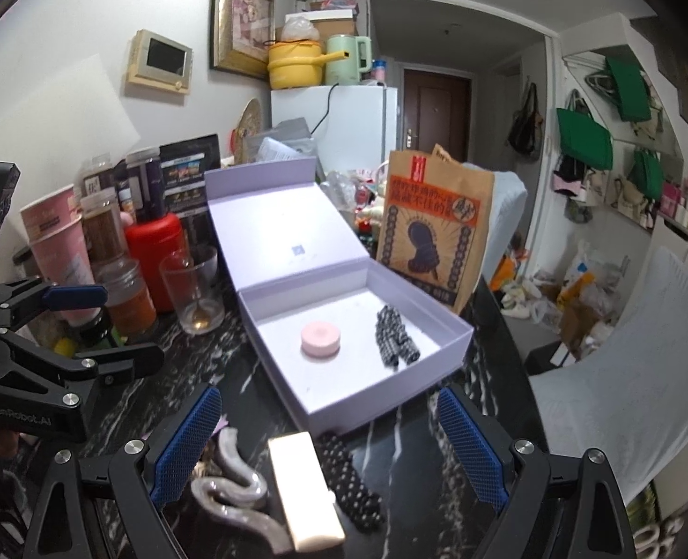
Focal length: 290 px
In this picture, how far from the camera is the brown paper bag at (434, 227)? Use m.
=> 0.394 metres
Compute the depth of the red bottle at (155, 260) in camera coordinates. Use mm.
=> 375 millimetres
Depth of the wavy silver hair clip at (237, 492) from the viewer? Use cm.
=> 16.6 centimetres
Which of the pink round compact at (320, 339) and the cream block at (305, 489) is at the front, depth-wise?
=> the cream block
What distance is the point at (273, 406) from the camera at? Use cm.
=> 28.6 centimetres
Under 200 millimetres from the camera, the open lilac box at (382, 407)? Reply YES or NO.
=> NO
